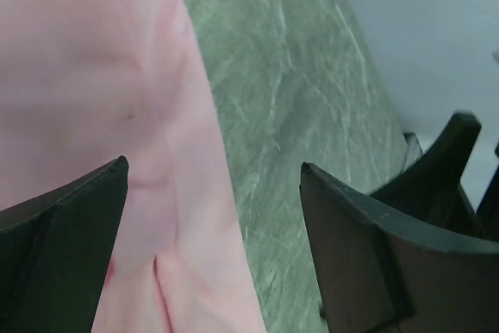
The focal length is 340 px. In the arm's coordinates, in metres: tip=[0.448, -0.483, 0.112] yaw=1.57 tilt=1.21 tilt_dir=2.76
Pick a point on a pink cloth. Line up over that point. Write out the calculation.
Pink cloth: pixel (78, 73)
Where the gripper would land: (120, 171)
Error right in the picture ≈ -0.032 m
Error up in the picture ≈ 0.055 m
Picture right, in the arm's axes = (cos(yaw), sin(yaw)) = (cos(1.57), sin(1.57)) = (0.001, 1.000)
Picture up, in the arm's axes = (-sin(yaw), cos(yaw)) = (-1.000, 0.001)
Move = error right × picture right + error up × picture up = -0.032 × (0.001, 1.000) + 0.055 × (-1.000, 0.001) = (-0.055, -0.032) m
Goal = tip + move = (0.448, -0.483) + (-0.055, -0.032) = (0.393, -0.515) m
Length of the move = √((-0.055)² + (-0.032)²) = 0.064 m
Already lined up (within 0.02 m)? 0.064 ≥ 0.02, so no
